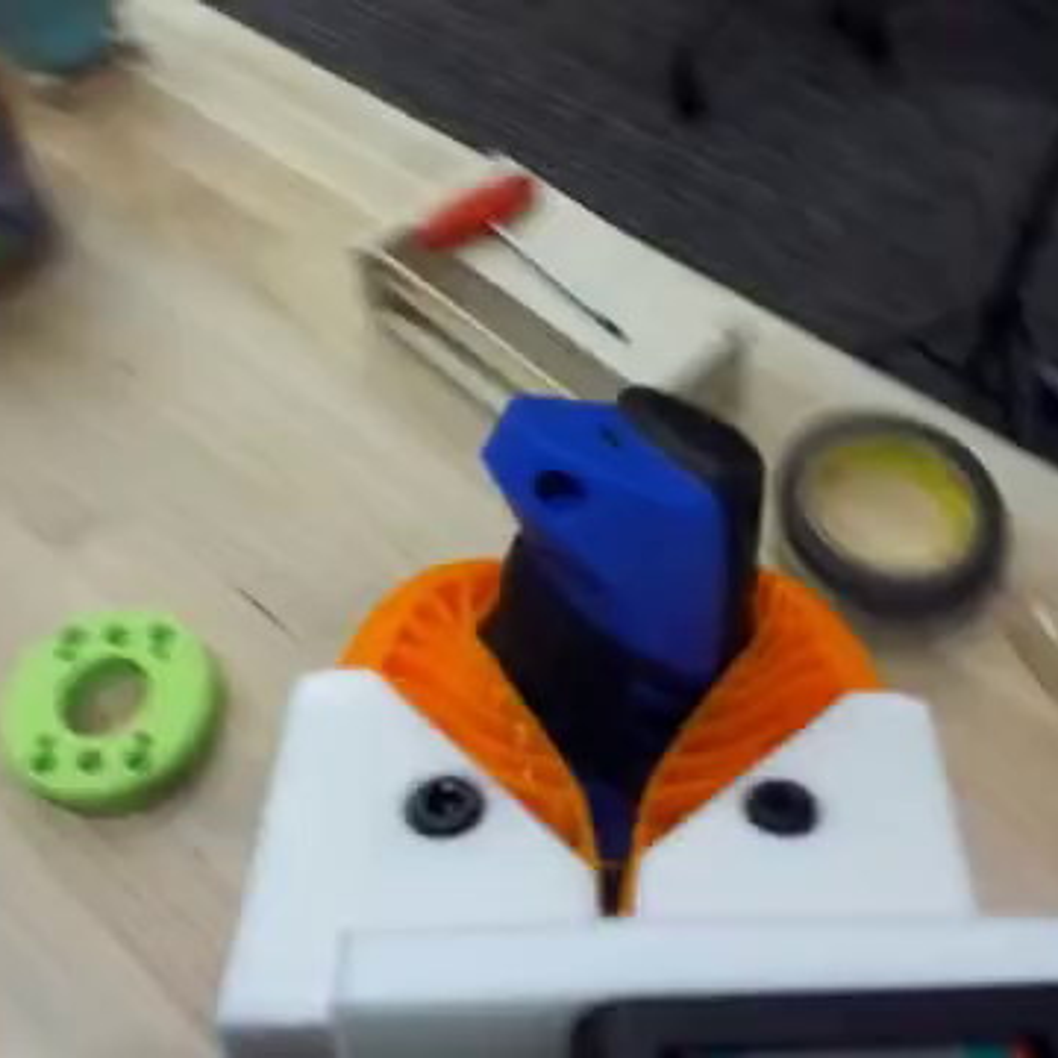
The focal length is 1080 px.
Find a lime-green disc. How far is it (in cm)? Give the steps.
Position in the image: (110, 768)
Edge pixels: (1, 712), (218, 712)
Span in the image = 218 - 1 = 217 px
Actual span ~ 9.0 cm
Depth = focal length * actual span / span in the image = 1080 * 9.0 / 217 = 44.8 cm
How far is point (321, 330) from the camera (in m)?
0.605
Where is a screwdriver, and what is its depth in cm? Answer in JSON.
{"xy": [501, 201], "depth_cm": 57.0}
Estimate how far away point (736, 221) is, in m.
1.969
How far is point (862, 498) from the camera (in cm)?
54.1
